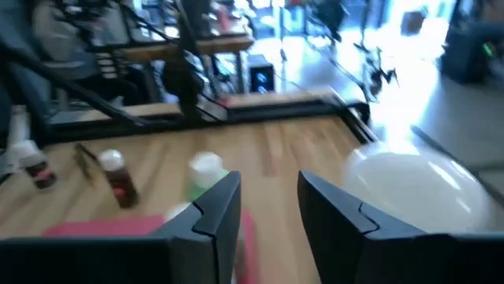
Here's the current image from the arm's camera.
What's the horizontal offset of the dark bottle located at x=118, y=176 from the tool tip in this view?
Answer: 21.2cm to the left
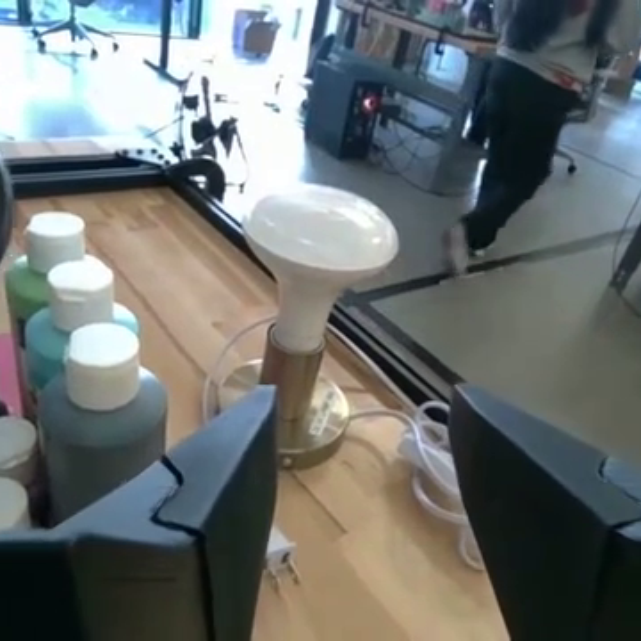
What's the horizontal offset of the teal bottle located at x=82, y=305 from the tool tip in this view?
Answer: 11.3cm to the left
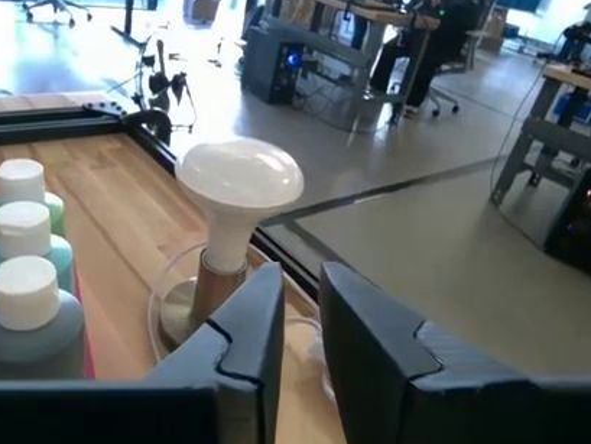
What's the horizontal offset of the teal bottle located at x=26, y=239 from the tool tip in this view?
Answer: 13.2cm to the left
